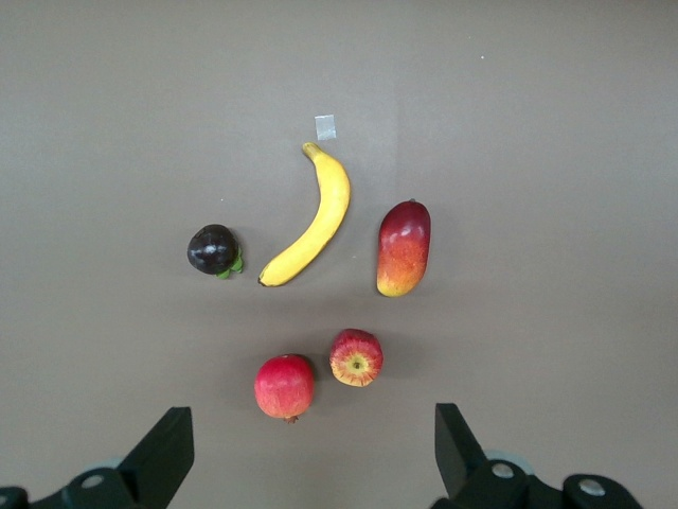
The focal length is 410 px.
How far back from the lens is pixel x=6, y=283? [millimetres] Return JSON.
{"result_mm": 547}
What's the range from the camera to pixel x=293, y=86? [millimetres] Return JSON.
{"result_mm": 512}
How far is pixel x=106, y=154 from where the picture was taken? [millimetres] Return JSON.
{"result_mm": 523}
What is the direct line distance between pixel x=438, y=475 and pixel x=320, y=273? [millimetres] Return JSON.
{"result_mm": 337}
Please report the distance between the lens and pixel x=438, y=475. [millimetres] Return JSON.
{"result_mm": 584}
